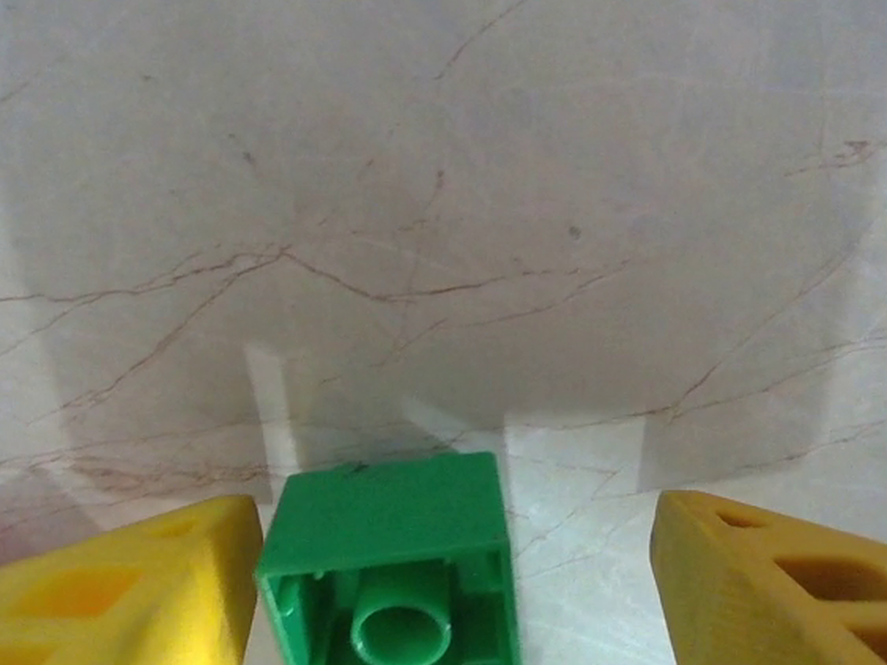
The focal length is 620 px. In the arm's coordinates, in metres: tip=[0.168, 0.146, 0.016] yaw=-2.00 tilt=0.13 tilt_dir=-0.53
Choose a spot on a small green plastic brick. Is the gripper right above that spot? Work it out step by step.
Small green plastic brick: pixel (385, 574)
Where the gripper would land: (456, 527)
Gap right in the picture ≈ -0.010 m
Gap up in the picture ≈ 0.001 m
Picture right, in the arm's axes = (cos(yaw), sin(yaw)) = (cos(-2.00), sin(-2.00)) = (-0.416, -0.909)
Picture up, in the arm's axes = (-sin(yaw), cos(yaw)) = (0.909, -0.416)
Move = gap right × picture right + gap up × picture up = -0.010 × (-0.416, -0.909) + 0.001 × (0.909, -0.416) = (0.005, 0.009) m
Goal = tip + move = (0.168, 0.146) + (0.005, 0.009) = (0.173, 0.155) m
Distance to move = √(0.005² + 0.009²) = 0.010 m
Lined up (within 0.02 m)? 0.010 < 0.02, so yes
